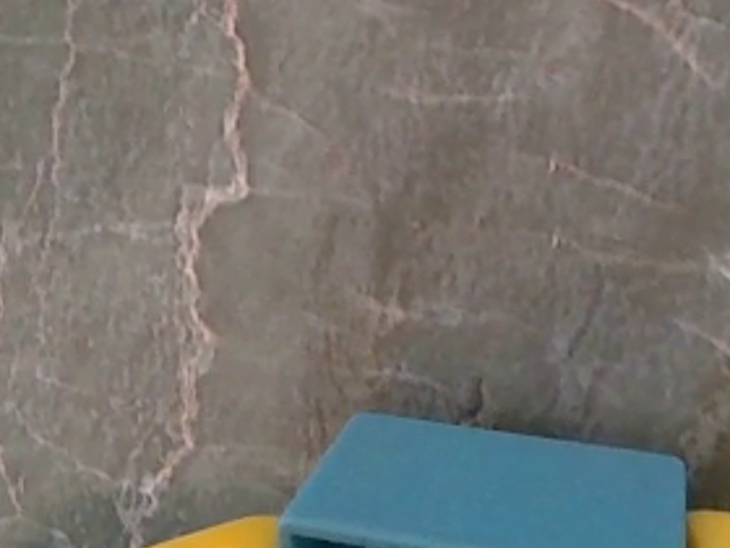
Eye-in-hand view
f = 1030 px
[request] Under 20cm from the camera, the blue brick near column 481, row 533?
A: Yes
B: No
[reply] A: Yes
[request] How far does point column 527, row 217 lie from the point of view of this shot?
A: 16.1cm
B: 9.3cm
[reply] B: 9.3cm
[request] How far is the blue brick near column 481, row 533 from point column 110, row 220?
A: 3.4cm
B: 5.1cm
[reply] B: 5.1cm
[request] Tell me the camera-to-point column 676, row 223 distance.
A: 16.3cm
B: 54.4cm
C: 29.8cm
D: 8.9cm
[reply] D: 8.9cm
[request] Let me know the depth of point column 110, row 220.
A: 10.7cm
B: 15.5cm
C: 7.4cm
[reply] A: 10.7cm
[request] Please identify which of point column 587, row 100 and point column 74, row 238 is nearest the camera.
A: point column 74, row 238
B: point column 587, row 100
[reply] B: point column 587, row 100
